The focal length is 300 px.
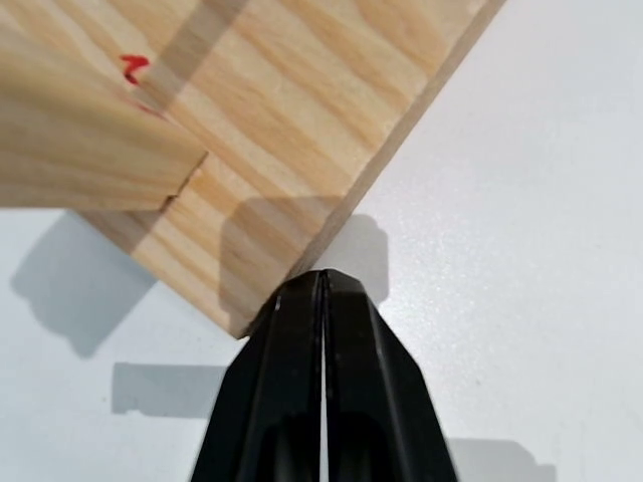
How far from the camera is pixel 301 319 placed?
75 mm

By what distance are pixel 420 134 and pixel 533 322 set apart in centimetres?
6.5

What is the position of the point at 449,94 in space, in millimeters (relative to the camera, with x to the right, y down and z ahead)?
(40, -52, 96)

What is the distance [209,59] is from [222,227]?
0.05 m

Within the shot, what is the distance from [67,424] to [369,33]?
0.16 m

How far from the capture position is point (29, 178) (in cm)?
5.0

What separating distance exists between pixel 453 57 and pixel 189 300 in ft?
0.34

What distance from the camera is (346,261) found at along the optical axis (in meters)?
0.10

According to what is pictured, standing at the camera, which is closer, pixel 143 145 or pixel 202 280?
pixel 143 145

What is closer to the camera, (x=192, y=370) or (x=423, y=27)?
(x=423, y=27)

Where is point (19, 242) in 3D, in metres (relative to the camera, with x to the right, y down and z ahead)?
(-0.112, -0.006, 0.112)

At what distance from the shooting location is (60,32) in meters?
0.09

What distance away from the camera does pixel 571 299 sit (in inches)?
3.42

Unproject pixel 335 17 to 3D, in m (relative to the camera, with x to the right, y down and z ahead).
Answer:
(0.004, -0.066, 0.084)

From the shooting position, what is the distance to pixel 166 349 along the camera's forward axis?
102 mm

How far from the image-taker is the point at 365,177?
85mm

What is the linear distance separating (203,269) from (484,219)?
8.5 centimetres

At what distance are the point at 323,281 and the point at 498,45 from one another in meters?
0.09

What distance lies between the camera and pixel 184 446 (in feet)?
0.32

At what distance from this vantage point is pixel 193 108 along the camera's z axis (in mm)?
88

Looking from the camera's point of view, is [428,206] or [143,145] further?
[428,206]
